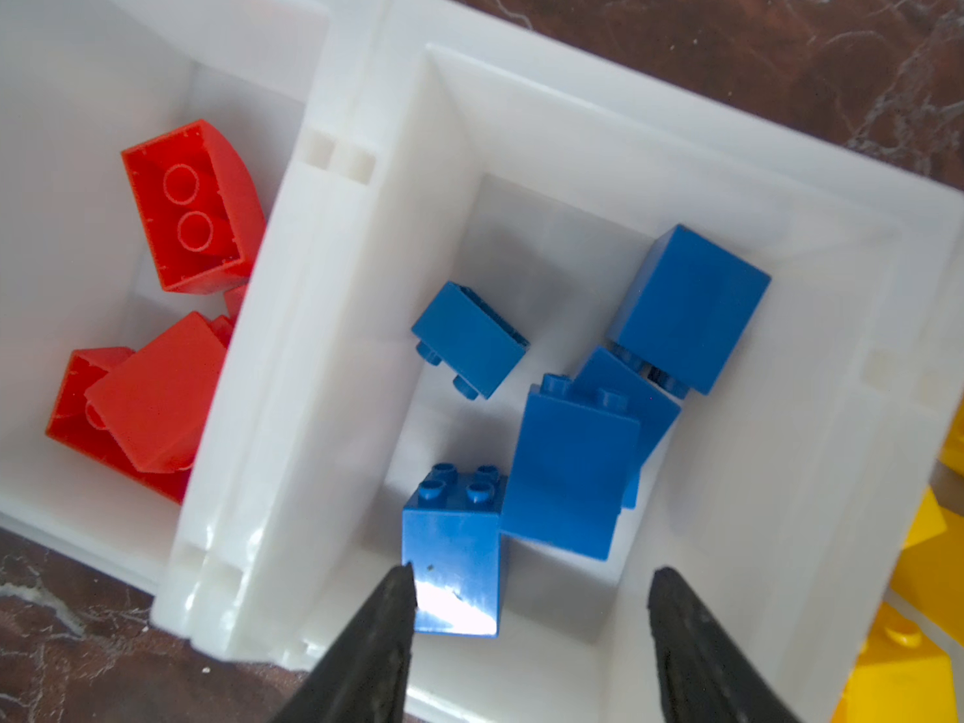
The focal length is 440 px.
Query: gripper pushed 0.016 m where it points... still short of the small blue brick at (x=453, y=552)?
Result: Yes
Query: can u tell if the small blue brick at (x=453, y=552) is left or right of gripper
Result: Compared with the jaws, the small blue brick at (x=453, y=552) is off to the left.
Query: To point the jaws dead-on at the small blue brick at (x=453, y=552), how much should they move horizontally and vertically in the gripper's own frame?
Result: To line the gripper up with the small blue brick at (x=453, y=552) in its own frame, it should move 0.025 m left and 0.032 m down.
